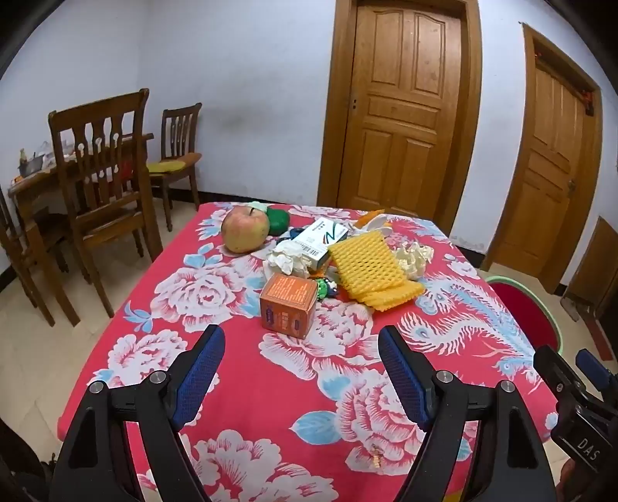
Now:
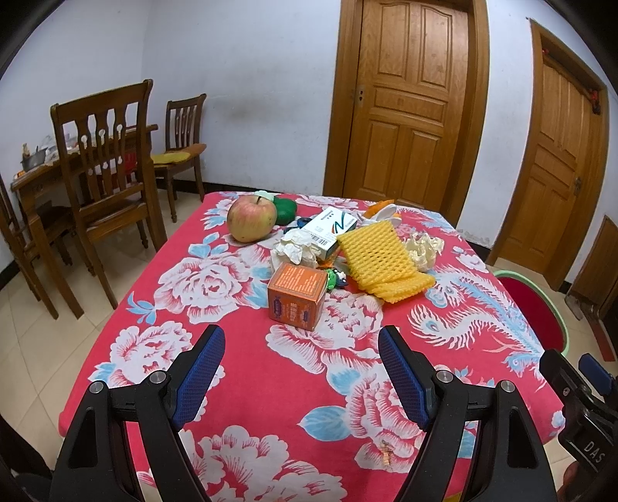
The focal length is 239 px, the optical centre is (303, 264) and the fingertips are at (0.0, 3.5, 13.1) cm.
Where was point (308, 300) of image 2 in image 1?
[299, 309]
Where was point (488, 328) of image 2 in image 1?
[479, 333]
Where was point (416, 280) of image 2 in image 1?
[405, 288]
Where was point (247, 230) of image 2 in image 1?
[240, 241]
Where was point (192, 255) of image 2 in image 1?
[188, 266]
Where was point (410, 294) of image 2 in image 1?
[400, 302]
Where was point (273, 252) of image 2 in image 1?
[265, 263]
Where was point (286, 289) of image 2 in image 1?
[278, 298]
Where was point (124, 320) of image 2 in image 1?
[122, 328]
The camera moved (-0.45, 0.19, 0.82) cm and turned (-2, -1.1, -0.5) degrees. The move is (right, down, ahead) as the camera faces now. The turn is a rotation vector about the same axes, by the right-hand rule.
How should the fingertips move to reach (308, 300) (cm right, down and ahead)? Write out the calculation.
Match in image 1: (299, 309)
Lens distortion: small
Without the rotation = (299, 309) rotated by (2, 1.1, 0.5) degrees = (303, 300)
Disparity in x = 303 - 308 = -5 px, too small to triangulate
Depth by eye: about 20.8 cm
Right of the camera = (x - centre x) * depth / focal length = (308 - 303) * 20.8 / 239 = 0.4 cm
Down from the camera = (y - centre y) * depth / focal length = (300 - 264) * 20.8 / 239 = 3.1 cm
Offset = (right, down, depth) - fingertips = (0.4, 3.1, 20.8) - (0.0, 3.5, 13.1) = (0.4, -0.4, 7.7) cm
Between the fingers? no
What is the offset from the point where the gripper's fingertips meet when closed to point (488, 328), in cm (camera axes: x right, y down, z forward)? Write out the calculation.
Match in image 1: (479, 333)
Lens distortion: too large to triangulate
Depth by eye: about 23.1 cm
Right of the camera: about 23.9 cm
Down from the camera: about 8.3 cm
Offset = (right, down, depth) - fingertips = (23.9, 8.3, 23.1) - (0.0, 3.5, 13.1) = (23.9, 4.8, 10.0) cm
Between the fingers? no
